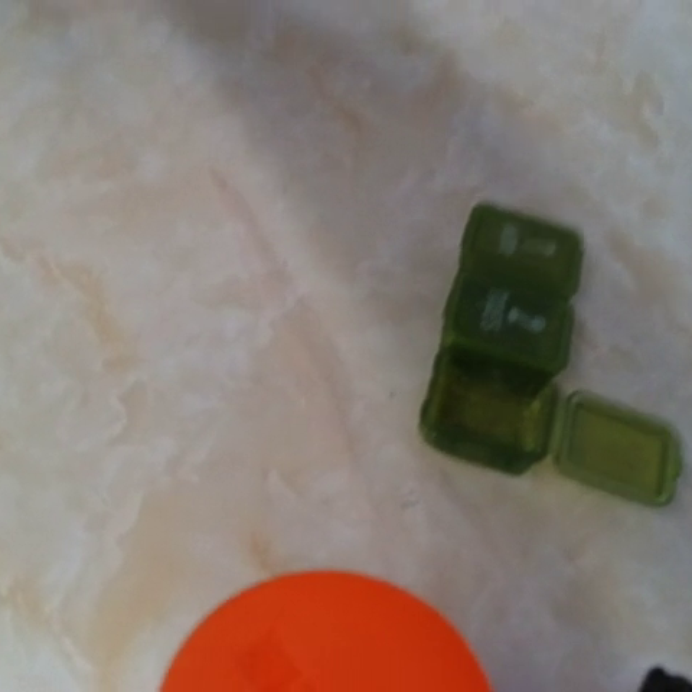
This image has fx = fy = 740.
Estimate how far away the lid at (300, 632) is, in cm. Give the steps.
Physical span: about 3.9 cm
Edges: (193, 632), (456, 632)
Span in the image = 456 - 193 = 263 px
Distance from the camera = focal length * physical span / span in the image = 740 * 3.9 / 263 = 11.0 cm
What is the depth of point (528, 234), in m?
0.24
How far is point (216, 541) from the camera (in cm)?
21.5
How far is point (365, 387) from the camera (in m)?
0.24
